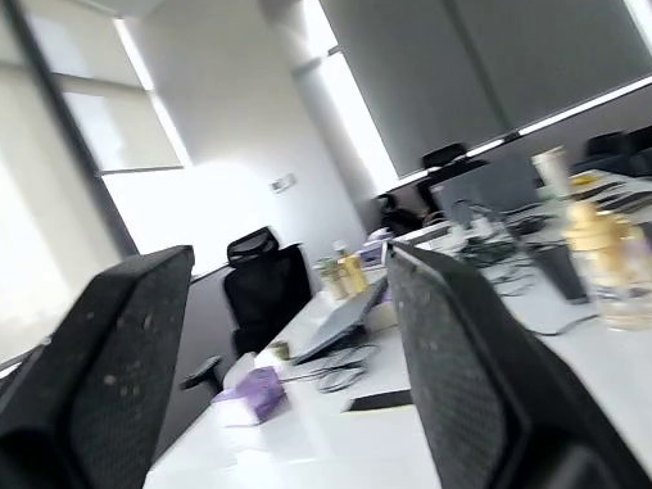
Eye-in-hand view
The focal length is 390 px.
End to end, the bottle at pixel (x=619, y=267) spans about 188 mm.
The camera sees the bottle at pixel (x=619, y=267) at a depth of 537 mm.
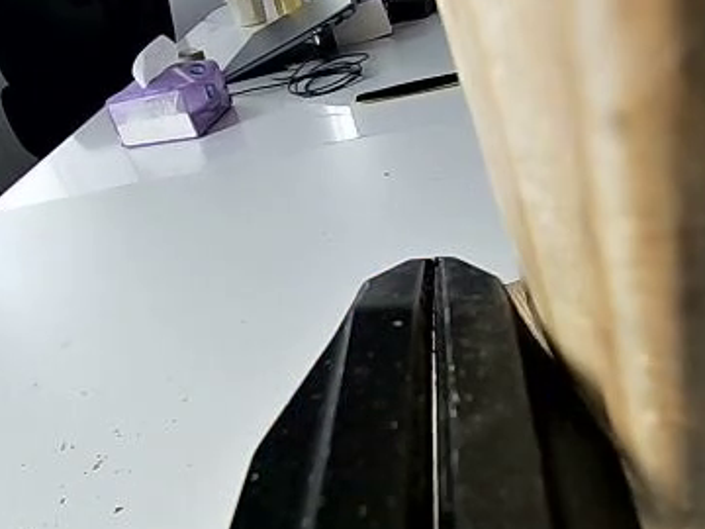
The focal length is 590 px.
End to end, the purple tissue box at pixel (x=187, y=98) spans about 140 mm.
The camera sees the purple tissue box at pixel (x=187, y=98) at a depth of 687 mm.
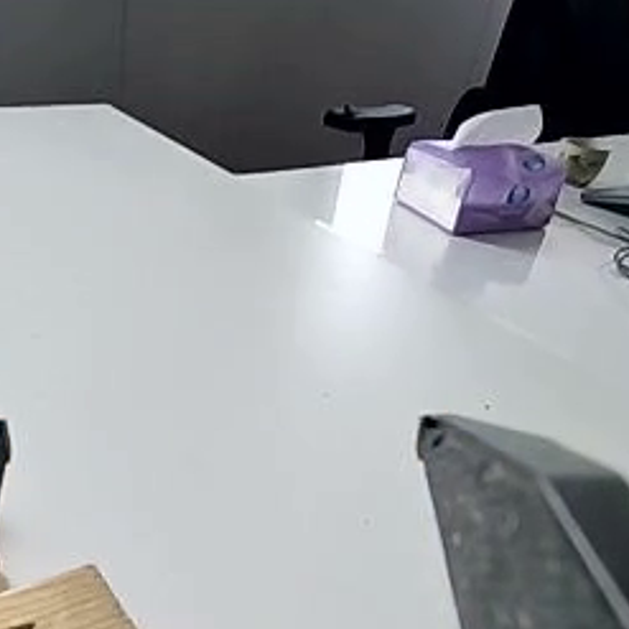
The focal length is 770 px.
The camera sees the purple tissue box at pixel (x=472, y=189) at a depth of 700 mm.
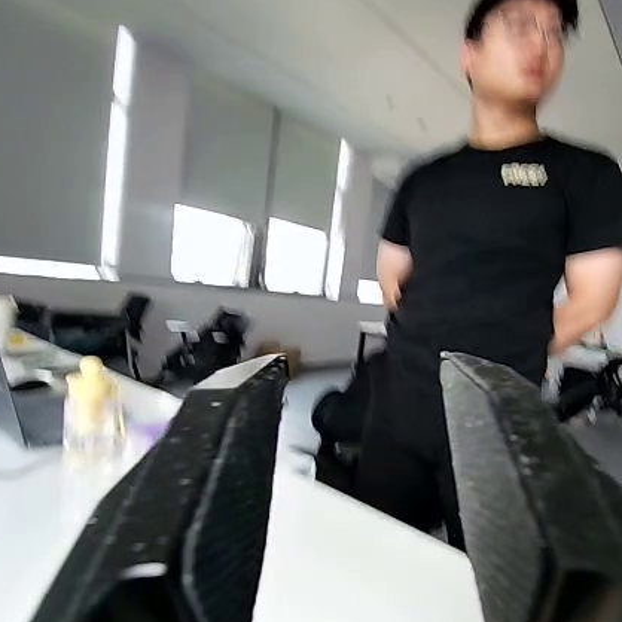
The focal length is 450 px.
The camera sees the bottle at pixel (x=93, y=441) at a depth of 787 mm.
